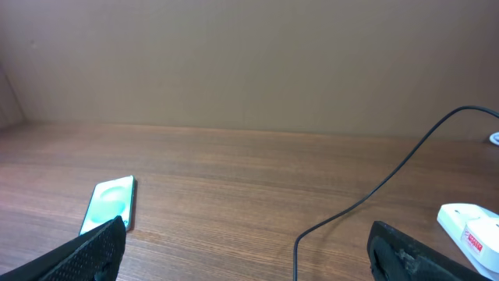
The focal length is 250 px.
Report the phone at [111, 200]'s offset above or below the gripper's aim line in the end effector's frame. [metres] down: 0.190
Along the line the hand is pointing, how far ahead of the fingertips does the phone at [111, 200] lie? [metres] 0.260
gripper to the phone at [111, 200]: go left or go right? left
